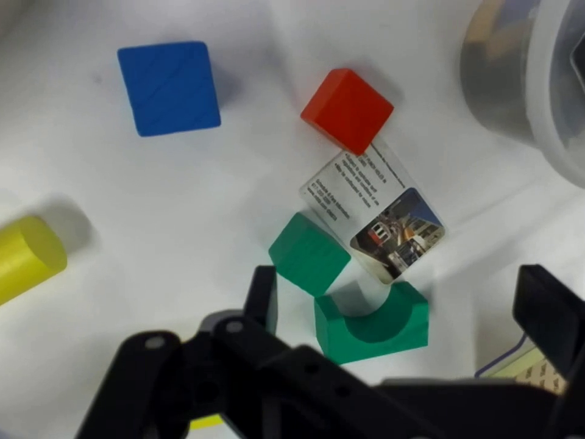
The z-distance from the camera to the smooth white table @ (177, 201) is 229 mm.
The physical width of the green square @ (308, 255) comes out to 38 mm.
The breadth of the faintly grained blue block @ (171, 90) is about 30 mm.
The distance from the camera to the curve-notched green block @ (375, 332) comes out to 257 mm.
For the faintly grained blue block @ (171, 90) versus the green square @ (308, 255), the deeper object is the green square.
